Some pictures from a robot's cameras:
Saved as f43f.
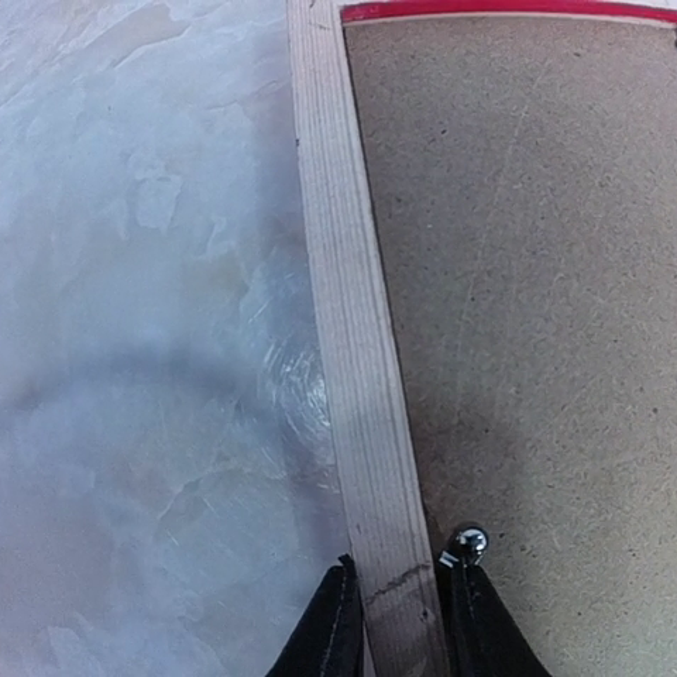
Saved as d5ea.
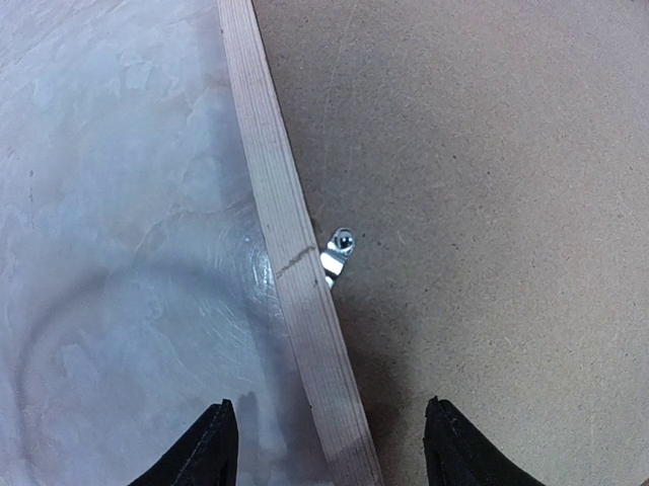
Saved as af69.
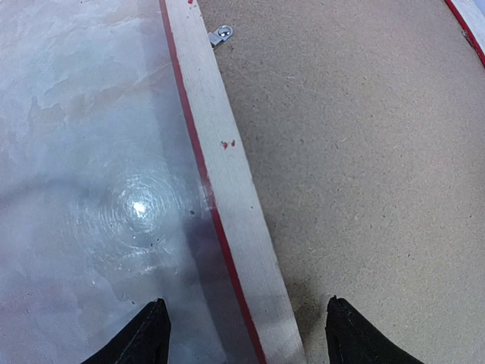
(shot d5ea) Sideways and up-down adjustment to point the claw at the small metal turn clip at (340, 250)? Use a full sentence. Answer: In the wrist camera view, aligning the jaws with the small metal turn clip at (340, 250) takes a move of 0.4 cm to the right and 3.4 cm up.
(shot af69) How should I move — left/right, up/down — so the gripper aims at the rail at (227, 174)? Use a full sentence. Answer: For a straight-on approach to the rail at (227, 174), shift the end effector 0.6 cm to the left and 4.9 cm up.
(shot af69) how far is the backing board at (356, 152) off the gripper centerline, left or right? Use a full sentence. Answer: To line the gripper up with the backing board at (356, 152), it needs to move 5.4 cm to the right.
